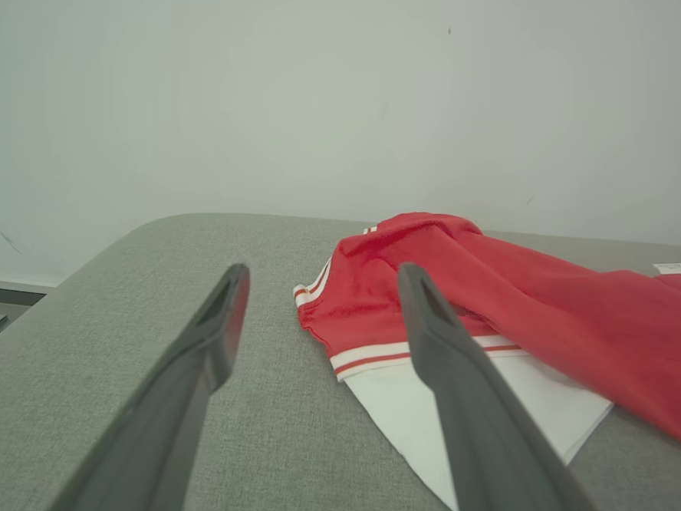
Next: the surface at <110, 225> or the surface at <89, 66>, which is closer to the camera?

the surface at <89, 66>

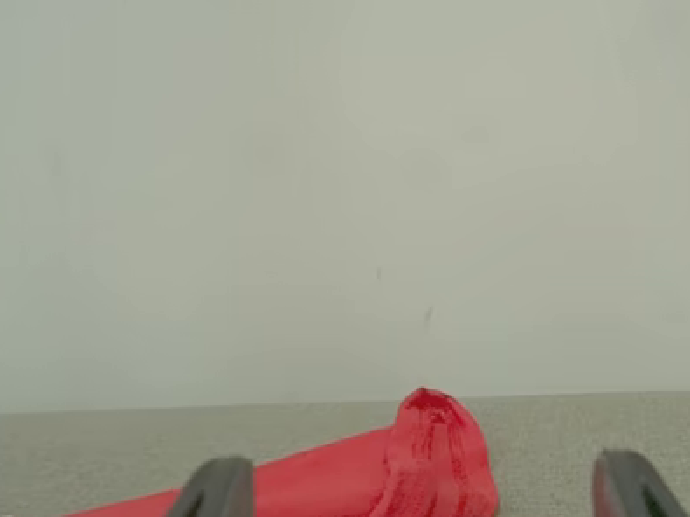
Next: the surface at <331, 385> or the surface at <23, 465>, which is closer to the camera?

the surface at <23, 465>

